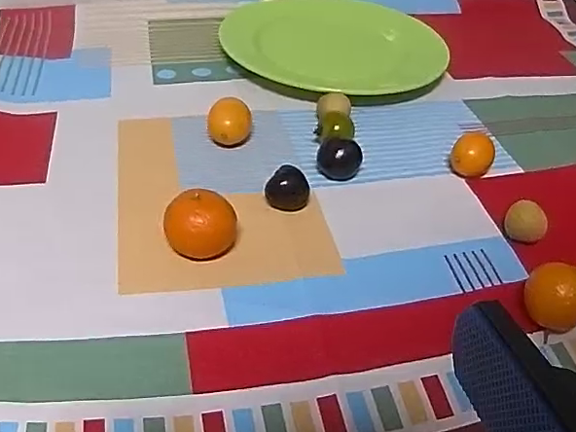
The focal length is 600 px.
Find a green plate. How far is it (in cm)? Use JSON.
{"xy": [297, 41], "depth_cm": 58.0}
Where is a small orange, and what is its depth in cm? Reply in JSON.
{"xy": [199, 221], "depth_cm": 32.6}
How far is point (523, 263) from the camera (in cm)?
32.4
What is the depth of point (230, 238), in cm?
33.2
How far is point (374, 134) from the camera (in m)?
0.448
